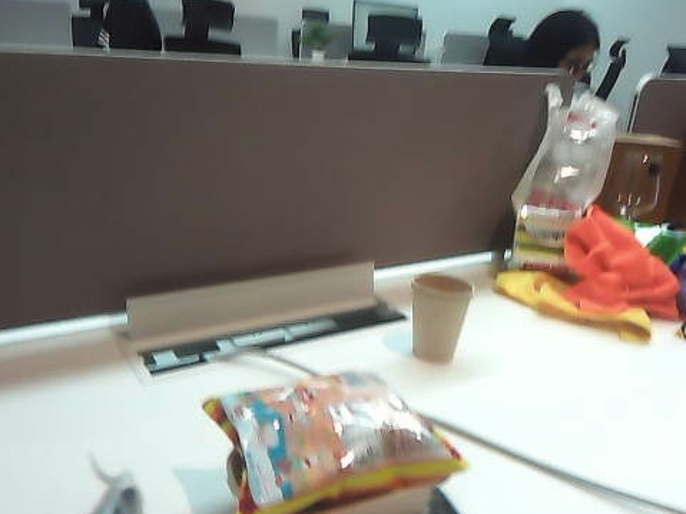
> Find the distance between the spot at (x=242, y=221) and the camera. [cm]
87.3
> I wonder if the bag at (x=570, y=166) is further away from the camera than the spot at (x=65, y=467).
yes
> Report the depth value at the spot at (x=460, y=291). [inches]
32.0
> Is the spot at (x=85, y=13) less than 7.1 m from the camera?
yes
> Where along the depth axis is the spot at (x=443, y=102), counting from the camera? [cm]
97.6
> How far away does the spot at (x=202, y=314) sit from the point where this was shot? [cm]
85.5
